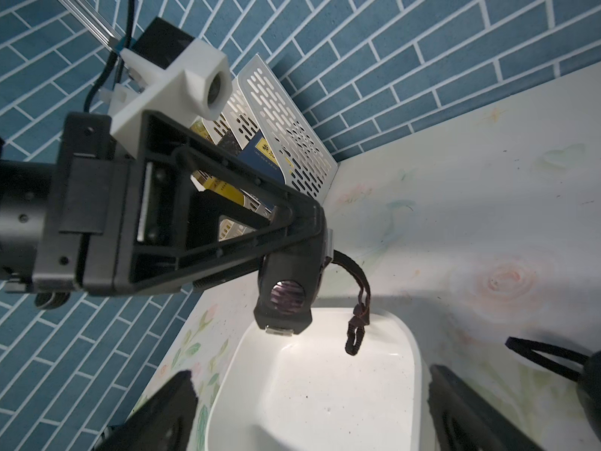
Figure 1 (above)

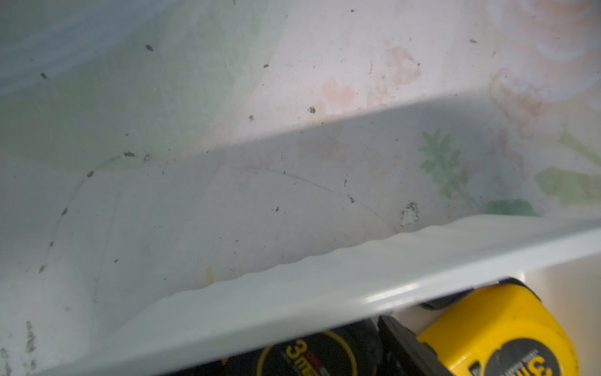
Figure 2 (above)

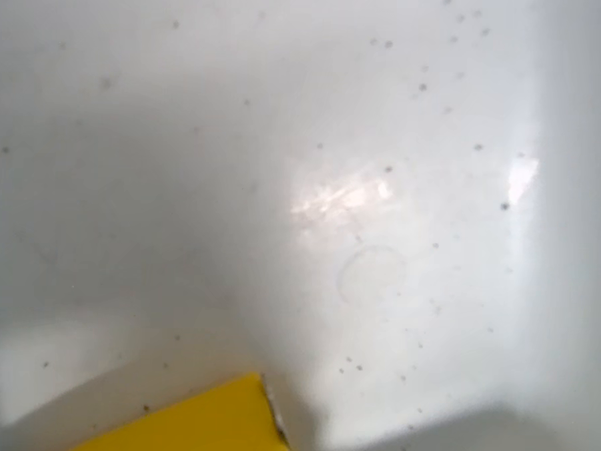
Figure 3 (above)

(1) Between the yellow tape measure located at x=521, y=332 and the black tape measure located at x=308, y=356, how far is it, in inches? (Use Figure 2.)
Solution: Straight line: 3.9 in.
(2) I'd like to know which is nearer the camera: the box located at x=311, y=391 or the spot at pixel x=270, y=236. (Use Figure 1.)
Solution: That would be the spot at pixel x=270, y=236.
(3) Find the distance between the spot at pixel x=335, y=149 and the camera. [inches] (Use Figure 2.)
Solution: Maybe 4.2 in.
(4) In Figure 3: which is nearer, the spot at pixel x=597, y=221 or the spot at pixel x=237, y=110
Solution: The spot at pixel x=237, y=110 is closer.
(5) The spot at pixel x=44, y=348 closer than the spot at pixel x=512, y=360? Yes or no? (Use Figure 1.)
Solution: No.
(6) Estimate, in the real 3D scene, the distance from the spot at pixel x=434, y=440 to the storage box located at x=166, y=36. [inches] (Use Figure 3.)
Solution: They're about 4.0 in apart.
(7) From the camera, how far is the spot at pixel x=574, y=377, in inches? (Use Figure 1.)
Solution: Somewhere near 6.7 in.
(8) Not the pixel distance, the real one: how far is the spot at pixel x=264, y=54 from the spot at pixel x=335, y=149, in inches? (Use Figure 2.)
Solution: I get 2.1 in.
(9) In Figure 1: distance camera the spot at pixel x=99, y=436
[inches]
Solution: Somewhere near 22.9 in.
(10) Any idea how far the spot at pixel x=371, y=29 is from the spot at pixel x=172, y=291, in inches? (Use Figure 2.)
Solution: I'd say 6.1 in.
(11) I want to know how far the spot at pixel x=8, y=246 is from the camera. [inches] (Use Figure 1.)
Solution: Approximately 4.3 in.
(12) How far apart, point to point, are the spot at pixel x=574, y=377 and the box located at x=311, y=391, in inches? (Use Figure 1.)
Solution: Estimated: 9.4 in.
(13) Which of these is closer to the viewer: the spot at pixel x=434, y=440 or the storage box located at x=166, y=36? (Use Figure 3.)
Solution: Looks like the storage box located at x=166, y=36.
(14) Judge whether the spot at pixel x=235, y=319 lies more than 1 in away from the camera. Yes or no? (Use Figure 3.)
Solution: Yes.
